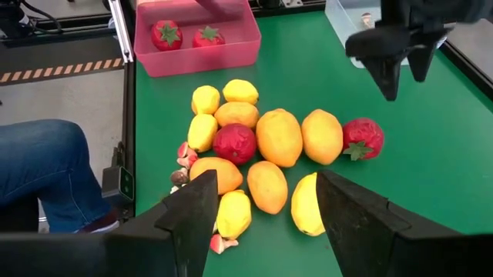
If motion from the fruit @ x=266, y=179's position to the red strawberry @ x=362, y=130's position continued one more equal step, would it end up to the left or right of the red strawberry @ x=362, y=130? right
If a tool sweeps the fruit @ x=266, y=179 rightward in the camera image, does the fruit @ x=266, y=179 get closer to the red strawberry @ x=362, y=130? yes
